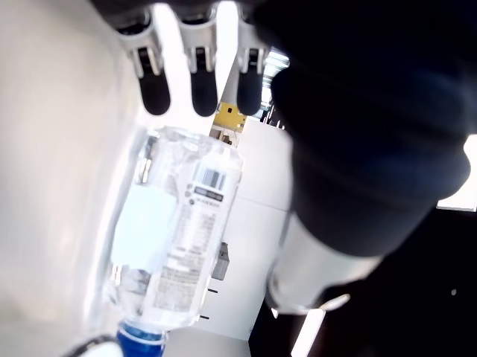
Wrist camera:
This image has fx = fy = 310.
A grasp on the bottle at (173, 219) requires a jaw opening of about 0.056 m.
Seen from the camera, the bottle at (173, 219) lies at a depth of 0.146 m.
